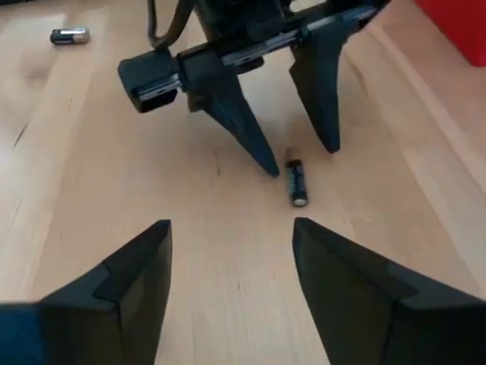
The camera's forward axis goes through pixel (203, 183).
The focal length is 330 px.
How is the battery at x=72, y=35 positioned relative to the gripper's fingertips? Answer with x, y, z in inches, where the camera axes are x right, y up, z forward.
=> (-6.1, 7.1, 9.8)
